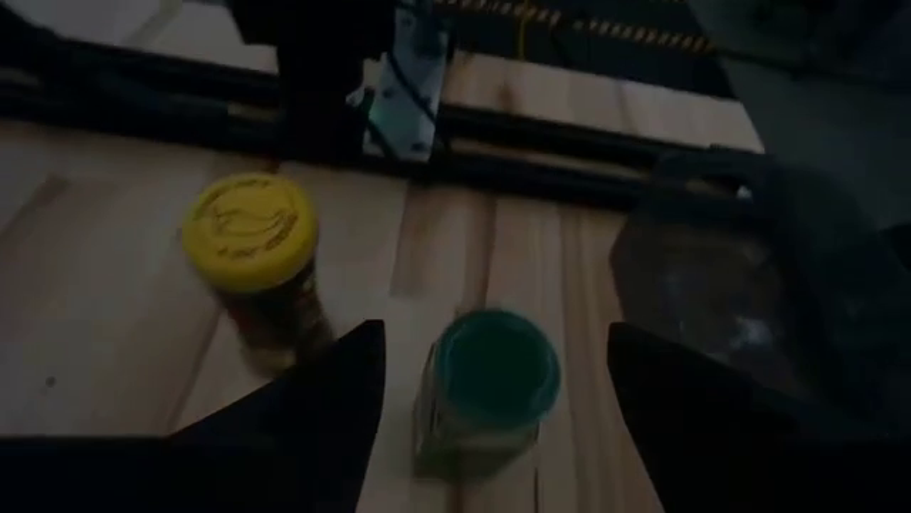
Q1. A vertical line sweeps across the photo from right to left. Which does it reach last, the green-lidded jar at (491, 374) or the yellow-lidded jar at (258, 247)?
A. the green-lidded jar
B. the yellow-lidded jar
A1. B

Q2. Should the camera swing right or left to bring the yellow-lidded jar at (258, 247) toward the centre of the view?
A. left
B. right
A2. A

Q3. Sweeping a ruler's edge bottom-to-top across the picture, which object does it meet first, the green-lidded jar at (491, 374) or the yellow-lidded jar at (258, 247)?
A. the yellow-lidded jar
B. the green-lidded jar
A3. B

